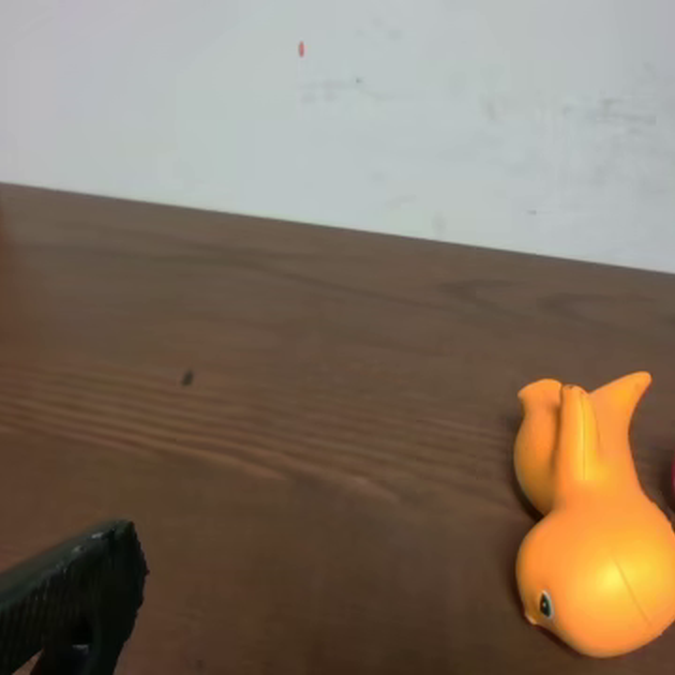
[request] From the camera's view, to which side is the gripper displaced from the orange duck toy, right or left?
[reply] Left.
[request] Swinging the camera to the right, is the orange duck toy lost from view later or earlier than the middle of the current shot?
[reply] Later.
